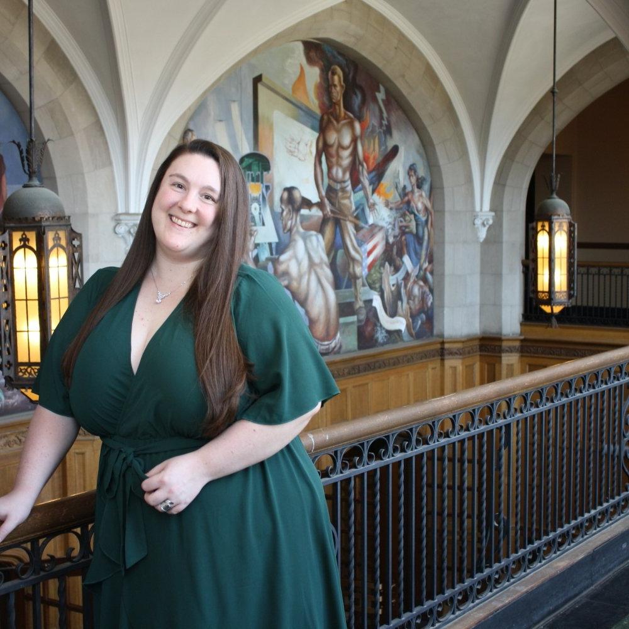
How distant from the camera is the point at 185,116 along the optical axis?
8.16 metres

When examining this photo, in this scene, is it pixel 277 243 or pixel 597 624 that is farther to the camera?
pixel 277 243

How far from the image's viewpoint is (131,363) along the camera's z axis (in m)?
1.97

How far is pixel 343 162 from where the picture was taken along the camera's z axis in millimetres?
10016

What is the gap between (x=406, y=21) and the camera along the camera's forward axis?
9914 millimetres

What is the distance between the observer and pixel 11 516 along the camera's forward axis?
6.56 feet

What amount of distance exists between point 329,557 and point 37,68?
20.1ft

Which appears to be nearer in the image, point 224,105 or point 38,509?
point 38,509

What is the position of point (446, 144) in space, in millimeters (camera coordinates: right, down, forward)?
(1651, -2122, 11430)

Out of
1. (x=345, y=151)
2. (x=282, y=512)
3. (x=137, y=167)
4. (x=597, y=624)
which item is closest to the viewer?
(x=282, y=512)

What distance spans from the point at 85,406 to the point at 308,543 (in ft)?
1.91

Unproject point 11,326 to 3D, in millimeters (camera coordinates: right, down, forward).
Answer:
(-1623, 66, 4910)

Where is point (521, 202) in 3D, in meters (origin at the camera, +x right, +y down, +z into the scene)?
(2.77, -1.50, 12.27)

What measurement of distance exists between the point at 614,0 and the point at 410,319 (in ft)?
14.1

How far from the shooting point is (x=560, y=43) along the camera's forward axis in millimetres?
10336

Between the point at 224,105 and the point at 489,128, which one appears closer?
the point at 224,105

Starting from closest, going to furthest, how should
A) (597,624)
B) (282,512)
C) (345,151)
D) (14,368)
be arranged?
1. (282,512)
2. (597,624)
3. (14,368)
4. (345,151)

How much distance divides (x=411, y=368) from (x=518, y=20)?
427cm

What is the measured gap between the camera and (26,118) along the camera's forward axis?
7273mm

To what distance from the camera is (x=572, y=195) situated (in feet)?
53.9

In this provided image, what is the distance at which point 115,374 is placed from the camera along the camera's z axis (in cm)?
196

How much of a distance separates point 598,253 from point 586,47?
6.51 meters

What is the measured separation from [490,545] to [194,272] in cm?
250
